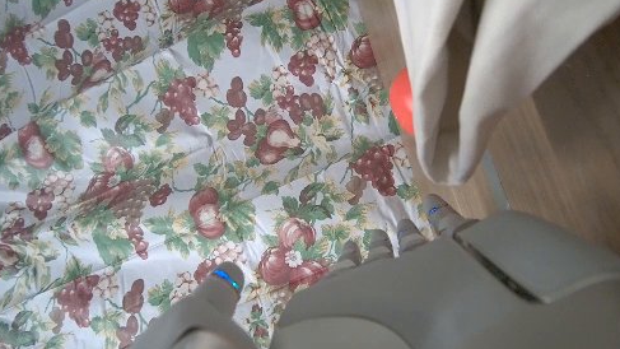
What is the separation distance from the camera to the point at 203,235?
1.732ft

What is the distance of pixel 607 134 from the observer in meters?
0.105

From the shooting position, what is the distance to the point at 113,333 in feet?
1.752

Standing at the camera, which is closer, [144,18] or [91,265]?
[91,265]

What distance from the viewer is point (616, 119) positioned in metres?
0.100

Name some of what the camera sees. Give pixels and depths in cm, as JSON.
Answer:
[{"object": "ball", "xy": [401, 101], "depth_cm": 23.6}]

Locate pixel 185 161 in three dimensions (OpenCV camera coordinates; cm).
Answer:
(-25.0, -2.4, 59.8)

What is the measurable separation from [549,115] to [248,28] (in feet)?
1.849

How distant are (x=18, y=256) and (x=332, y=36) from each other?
74.2 centimetres

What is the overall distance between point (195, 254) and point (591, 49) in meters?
0.573

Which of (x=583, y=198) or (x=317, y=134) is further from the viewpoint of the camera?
(x=317, y=134)

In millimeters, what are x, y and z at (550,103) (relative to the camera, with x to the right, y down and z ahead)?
(119, -32, 132)

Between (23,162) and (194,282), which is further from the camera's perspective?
(23,162)

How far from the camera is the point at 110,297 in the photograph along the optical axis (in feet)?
1.815

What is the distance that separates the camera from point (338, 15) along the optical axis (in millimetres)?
564

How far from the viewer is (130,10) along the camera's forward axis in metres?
0.668

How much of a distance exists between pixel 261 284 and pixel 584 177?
478 millimetres

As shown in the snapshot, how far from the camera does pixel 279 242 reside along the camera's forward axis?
1.648 feet
